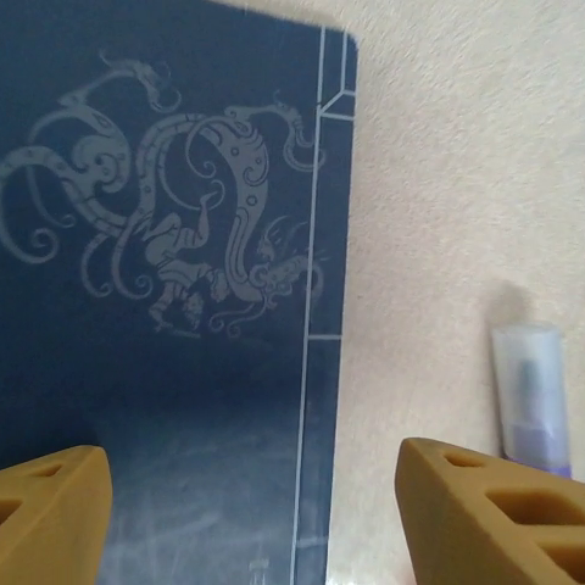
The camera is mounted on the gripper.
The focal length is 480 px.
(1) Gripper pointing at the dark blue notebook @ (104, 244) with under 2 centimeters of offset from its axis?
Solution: nope
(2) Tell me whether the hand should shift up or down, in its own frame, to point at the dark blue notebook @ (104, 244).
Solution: up
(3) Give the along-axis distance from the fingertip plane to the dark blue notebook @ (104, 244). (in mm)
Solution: about 16 millimeters
